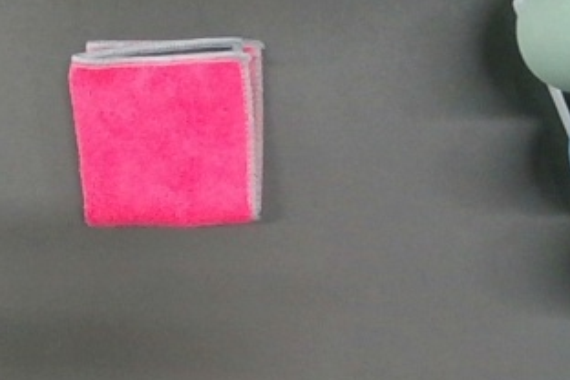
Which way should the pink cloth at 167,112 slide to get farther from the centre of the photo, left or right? left
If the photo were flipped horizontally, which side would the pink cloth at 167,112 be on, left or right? right
